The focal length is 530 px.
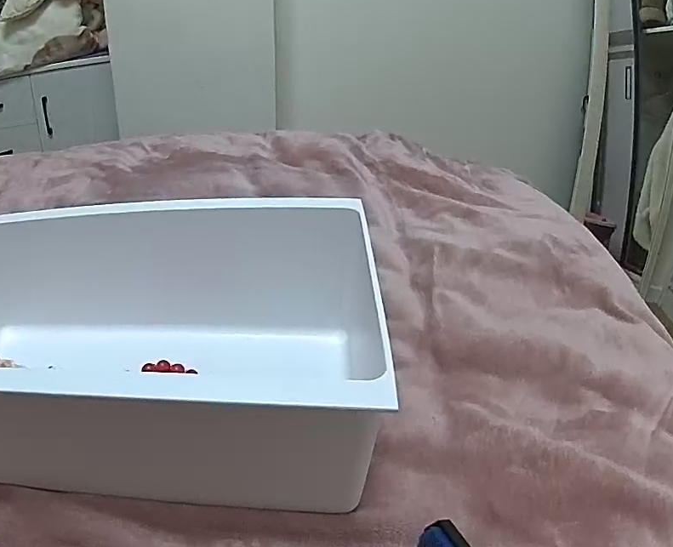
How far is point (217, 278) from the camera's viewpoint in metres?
0.350

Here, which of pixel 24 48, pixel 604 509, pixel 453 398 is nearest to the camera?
pixel 604 509

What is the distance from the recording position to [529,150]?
4.478ft

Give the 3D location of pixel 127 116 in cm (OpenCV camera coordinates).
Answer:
(-47.8, -39.7, 115.9)

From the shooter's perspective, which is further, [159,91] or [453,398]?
[159,91]

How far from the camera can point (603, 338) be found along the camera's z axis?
1.187ft

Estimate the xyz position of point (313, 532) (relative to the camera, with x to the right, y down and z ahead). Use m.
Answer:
(-0.007, 0.127, 0.237)

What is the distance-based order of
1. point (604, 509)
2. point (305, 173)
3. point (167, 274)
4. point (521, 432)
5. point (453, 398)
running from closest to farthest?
point (604, 509) < point (521, 432) < point (453, 398) < point (167, 274) < point (305, 173)

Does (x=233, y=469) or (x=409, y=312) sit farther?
(x=409, y=312)

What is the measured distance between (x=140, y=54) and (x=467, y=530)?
1174 millimetres

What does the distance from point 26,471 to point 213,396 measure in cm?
13.7

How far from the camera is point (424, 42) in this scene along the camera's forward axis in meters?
1.201

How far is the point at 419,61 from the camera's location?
1223 mm

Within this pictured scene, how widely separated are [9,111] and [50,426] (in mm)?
1590

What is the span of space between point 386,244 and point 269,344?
0.164 m

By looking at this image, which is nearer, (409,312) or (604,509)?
(604,509)

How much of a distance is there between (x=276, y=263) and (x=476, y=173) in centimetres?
41.2

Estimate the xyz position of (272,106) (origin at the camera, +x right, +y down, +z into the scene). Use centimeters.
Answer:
(-13.2, -39.5, 118.8)

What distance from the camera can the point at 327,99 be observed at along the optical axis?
4.088ft

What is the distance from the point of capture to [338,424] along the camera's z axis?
0.206 metres

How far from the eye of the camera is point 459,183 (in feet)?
1.926

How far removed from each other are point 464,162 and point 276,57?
0.664 meters

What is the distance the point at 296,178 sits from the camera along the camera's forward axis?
0.570 m
